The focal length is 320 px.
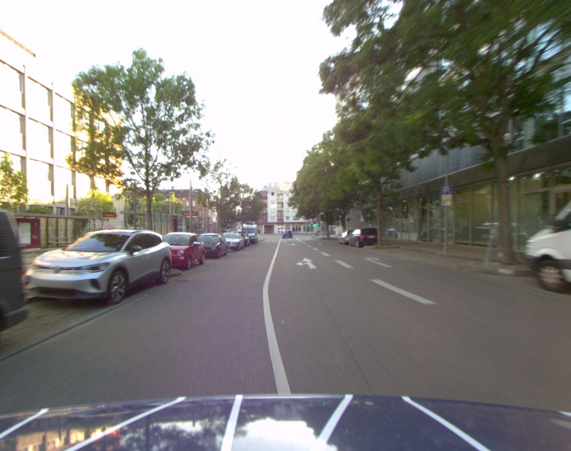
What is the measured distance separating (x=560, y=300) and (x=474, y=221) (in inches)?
528

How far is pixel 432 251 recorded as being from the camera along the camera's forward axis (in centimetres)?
1949

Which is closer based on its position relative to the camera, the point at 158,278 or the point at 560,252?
the point at 560,252

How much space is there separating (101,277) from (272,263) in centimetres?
1048

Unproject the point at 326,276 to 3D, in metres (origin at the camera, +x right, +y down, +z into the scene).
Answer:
(1.23, 1.74, 11.19)

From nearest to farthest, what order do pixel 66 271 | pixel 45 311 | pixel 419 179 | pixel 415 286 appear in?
pixel 45 311, pixel 66 271, pixel 415 286, pixel 419 179

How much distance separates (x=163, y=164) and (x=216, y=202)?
11055 mm

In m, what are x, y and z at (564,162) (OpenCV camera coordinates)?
(9.95, -2.28, 13.58)

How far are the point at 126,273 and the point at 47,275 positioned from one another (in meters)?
1.59

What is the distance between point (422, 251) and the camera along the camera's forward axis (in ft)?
64.7

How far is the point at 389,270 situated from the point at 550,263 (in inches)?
199

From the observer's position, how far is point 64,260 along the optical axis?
6520 mm

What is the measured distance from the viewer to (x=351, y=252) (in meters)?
22.3

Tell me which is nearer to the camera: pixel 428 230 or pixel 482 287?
pixel 482 287

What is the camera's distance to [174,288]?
9.36 meters

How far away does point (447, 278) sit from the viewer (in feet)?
34.7

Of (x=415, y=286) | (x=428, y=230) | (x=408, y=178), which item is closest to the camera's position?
(x=415, y=286)

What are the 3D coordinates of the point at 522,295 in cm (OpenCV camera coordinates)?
(528, 162, 827)

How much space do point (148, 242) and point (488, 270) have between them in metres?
9.97

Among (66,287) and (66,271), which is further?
(66,271)

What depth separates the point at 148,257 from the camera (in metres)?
8.19

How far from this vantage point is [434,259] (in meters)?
16.4

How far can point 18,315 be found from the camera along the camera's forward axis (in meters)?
3.92
